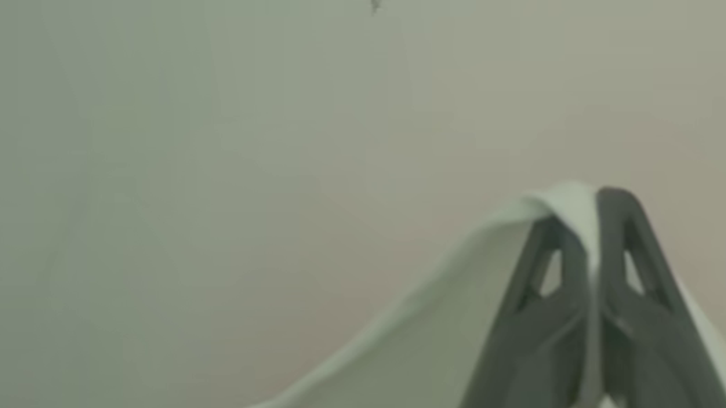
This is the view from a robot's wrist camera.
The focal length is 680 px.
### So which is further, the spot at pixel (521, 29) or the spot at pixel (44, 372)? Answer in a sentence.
It's the spot at pixel (44, 372).

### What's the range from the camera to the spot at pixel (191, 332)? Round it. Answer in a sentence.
It's 31 cm away.

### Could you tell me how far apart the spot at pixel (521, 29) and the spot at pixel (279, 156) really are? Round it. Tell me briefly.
Estimated: 11 cm.

